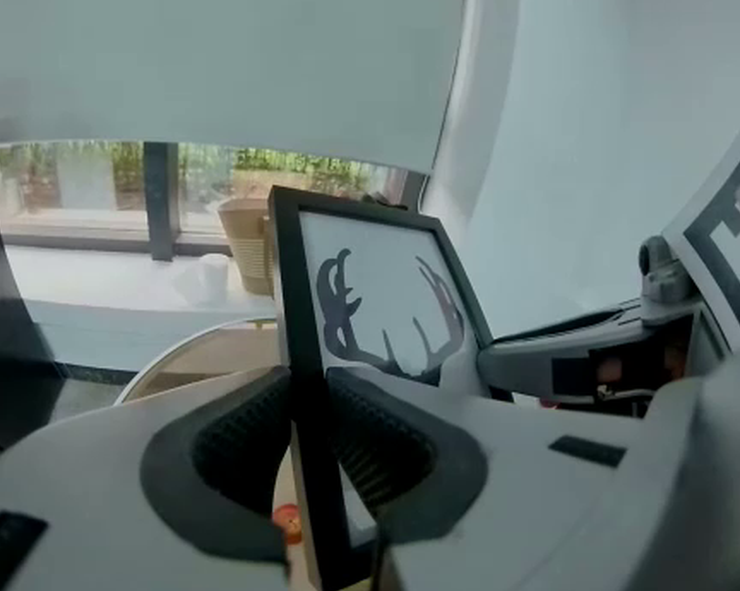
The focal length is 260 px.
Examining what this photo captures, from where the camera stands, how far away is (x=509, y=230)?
2.289 feet

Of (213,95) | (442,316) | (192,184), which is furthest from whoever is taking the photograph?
(192,184)

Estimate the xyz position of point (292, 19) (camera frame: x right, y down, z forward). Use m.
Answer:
(-0.146, -0.660, 0.386)

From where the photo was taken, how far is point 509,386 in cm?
16.6

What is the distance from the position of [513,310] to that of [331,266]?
0.721 meters

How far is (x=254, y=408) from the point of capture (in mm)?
82

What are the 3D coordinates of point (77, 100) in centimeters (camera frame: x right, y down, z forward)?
(-67.2, -44.3, 24.2)

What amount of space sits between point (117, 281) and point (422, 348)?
78.9 centimetres

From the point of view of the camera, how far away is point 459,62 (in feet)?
2.117

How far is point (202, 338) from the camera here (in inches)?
17.14

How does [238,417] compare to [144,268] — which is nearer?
[238,417]

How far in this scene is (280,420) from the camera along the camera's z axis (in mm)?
101

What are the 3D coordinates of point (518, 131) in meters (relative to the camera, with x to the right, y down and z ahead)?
(0.430, -0.417, 0.601)

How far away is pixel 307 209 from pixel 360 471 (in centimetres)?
13.5

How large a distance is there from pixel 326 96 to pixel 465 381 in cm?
69.7

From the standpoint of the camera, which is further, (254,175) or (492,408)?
(254,175)

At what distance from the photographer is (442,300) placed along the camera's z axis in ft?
0.586

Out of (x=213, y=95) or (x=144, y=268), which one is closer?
(x=213, y=95)

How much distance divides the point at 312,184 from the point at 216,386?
1048mm

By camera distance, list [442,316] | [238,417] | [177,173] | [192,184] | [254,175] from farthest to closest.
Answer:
[254,175] > [192,184] > [177,173] > [442,316] > [238,417]

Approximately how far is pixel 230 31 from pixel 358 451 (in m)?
0.767

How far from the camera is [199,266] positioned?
56.3 centimetres

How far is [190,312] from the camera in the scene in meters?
0.544
